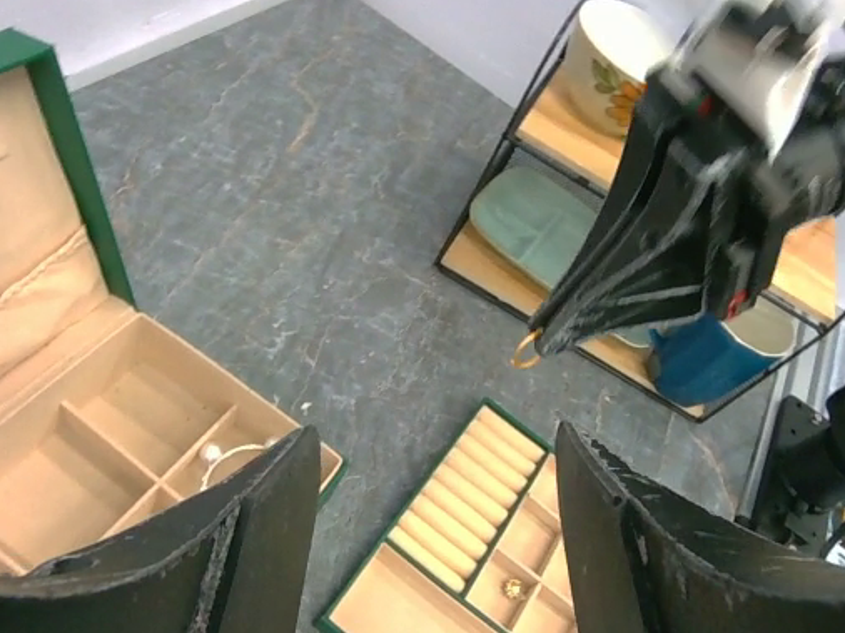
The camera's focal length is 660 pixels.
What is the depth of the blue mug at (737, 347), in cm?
55.6
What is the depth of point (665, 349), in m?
0.584
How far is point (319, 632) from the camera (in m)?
0.415
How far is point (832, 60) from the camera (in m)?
0.261
